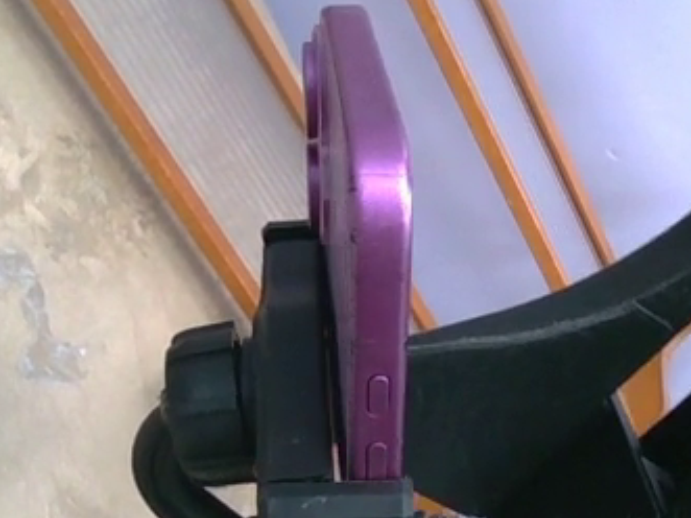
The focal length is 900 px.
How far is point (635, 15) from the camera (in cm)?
61.8
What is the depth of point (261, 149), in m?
0.531
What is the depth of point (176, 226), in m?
0.450
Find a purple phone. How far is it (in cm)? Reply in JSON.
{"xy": [355, 145], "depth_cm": 10.7}
